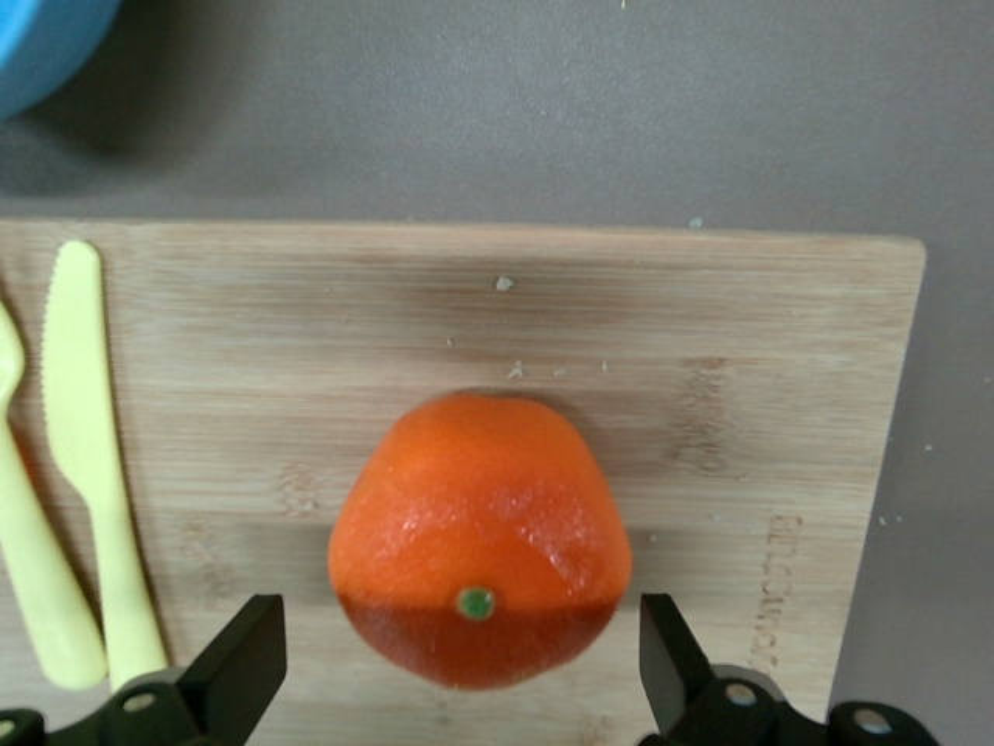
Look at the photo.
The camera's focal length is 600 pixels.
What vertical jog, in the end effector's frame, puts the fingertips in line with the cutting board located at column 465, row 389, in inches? 2.3 in up
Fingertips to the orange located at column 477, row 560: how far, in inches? 1.7 in
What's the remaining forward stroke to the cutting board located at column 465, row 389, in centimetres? 1.9 cm
